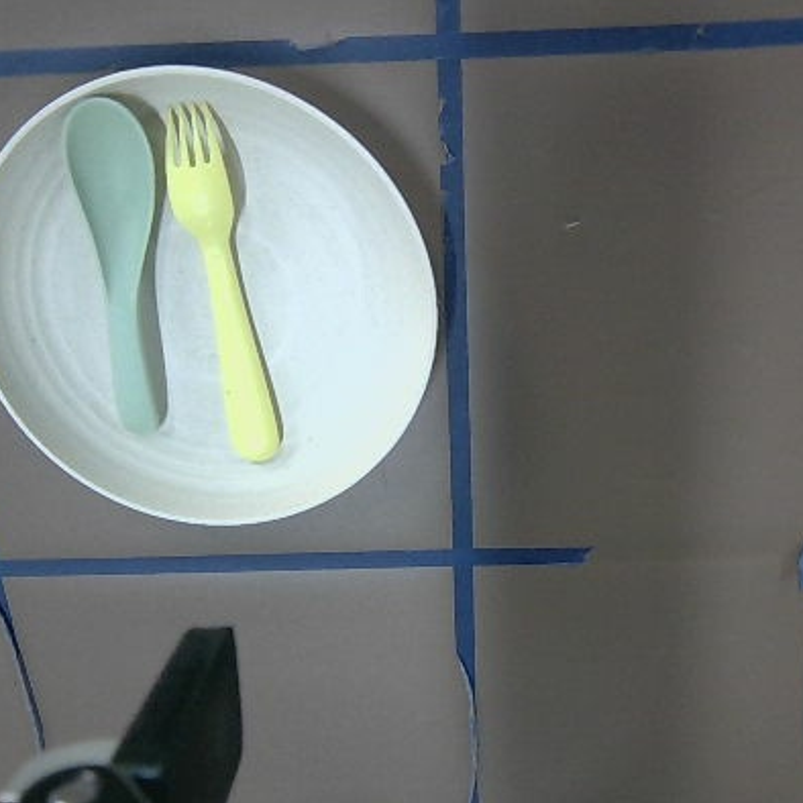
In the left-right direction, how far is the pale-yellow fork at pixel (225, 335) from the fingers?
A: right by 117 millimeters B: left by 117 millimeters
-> B: left by 117 millimeters
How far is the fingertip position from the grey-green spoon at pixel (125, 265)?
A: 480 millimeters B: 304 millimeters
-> B: 304 millimeters
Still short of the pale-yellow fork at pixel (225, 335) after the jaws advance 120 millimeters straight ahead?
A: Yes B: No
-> A: Yes
